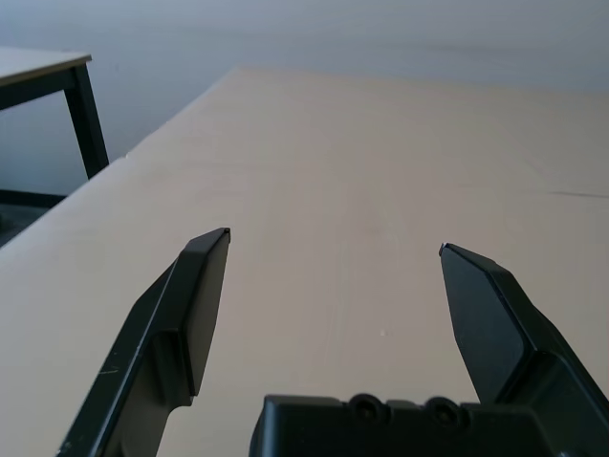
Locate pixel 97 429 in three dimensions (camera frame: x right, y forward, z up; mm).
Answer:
(-32, 58, -31)

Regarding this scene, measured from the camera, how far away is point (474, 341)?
0.331 ft

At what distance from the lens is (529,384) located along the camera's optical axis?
0.08 metres

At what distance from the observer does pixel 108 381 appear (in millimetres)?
66

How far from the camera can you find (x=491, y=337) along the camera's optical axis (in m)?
0.09

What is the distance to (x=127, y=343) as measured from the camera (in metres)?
0.07

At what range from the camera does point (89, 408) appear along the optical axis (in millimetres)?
61

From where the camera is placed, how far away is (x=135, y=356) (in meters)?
0.07

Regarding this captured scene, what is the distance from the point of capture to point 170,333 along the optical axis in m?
0.08

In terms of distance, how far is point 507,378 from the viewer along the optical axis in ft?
0.28
